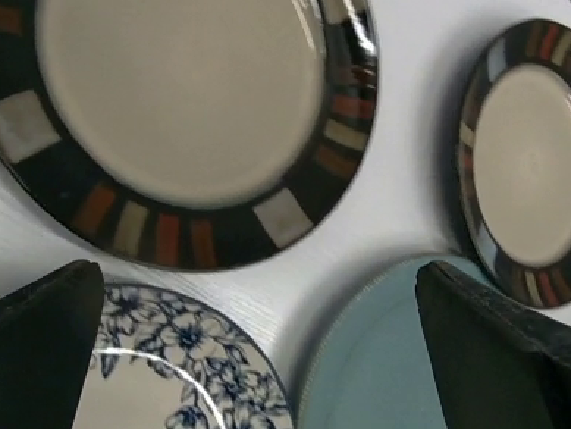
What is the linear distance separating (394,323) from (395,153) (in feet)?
0.366

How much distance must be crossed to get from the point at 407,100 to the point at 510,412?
1.048 ft

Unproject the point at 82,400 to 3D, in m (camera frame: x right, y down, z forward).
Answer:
(-0.094, 0.086, 0.265)

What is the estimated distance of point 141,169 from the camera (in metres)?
0.280

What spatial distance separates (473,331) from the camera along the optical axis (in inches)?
4.35

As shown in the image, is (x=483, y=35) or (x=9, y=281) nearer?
(x=9, y=281)

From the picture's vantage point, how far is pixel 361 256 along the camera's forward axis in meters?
0.365

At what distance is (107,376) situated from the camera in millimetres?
271

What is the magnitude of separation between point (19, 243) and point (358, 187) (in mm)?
201

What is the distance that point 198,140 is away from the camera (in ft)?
0.978

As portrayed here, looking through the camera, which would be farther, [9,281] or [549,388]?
[9,281]

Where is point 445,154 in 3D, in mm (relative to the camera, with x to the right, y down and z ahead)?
(114, -43, 410)

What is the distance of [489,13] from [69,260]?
1.178ft

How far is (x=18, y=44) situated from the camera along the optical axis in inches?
9.55

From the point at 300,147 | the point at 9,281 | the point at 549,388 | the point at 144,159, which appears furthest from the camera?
the point at 300,147

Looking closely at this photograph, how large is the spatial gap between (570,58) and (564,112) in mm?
44

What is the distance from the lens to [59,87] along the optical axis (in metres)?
0.257

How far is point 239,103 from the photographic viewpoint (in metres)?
0.312

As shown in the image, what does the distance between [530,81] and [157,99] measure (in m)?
0.310

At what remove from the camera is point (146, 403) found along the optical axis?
0.281 metres

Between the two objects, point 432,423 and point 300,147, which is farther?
point 432,423

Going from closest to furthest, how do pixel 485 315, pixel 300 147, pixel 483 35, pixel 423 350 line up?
1. pixel 485 315
2. pixel 300 147
3. pixel 423 350
4. pixel 483 35

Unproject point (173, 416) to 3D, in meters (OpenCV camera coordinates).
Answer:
(-0.056, 0.102, 0.289)
